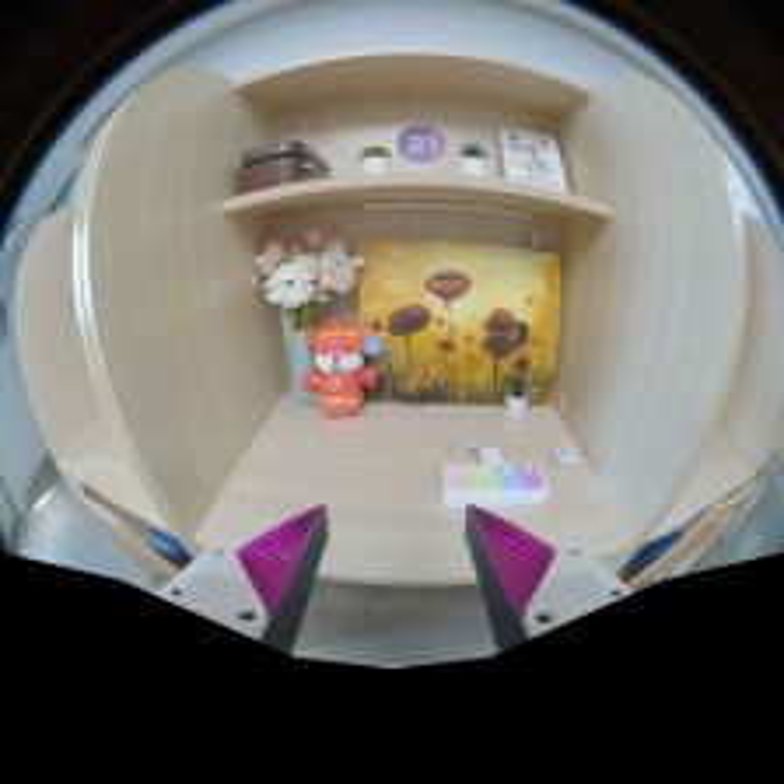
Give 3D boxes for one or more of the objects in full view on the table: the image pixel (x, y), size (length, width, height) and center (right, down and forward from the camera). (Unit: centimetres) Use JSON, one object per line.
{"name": "white pill organizer", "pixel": [463, 484], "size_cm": [18.1, 6.4, 3.7], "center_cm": [17.9, 16.9, 48.9]}

